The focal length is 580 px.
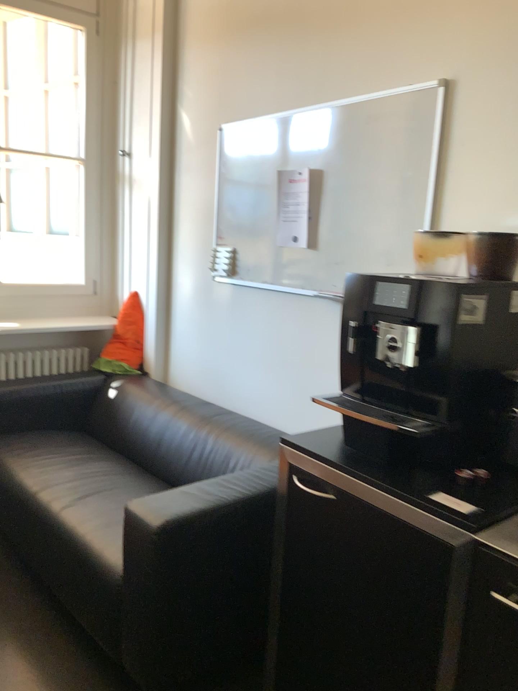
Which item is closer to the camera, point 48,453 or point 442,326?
point 442,326

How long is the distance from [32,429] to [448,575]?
2.35 m

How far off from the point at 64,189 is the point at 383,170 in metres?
2.45

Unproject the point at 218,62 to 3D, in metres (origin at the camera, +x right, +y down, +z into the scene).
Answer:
(-0.19, -1.30, 2.65)

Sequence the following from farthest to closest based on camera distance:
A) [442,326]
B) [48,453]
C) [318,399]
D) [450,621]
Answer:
[48,453] → [318,399] → [442,326] → [450,621]

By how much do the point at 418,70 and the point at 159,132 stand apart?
160 cm

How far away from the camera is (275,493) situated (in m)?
1.62

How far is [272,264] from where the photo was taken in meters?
2.40

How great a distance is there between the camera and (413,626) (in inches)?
48.5

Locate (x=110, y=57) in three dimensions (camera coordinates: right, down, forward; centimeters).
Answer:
(-88, -168, 337)

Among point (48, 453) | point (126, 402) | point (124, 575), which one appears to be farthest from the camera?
point (126, 402)

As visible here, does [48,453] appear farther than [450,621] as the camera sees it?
Yes

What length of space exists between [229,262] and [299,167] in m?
0.59

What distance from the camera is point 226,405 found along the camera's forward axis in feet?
9.05

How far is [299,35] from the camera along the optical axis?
2225 millimetres

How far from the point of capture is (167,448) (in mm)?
2531

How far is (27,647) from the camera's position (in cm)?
197

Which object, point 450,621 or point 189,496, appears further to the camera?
point 189,496

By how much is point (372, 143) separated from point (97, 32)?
7.37 feet

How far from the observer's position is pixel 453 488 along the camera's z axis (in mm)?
1278

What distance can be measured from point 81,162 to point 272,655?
287cm

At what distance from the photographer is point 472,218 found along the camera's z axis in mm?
1695

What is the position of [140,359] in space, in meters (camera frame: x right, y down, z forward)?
(-0.68, 0.09, 3.26)
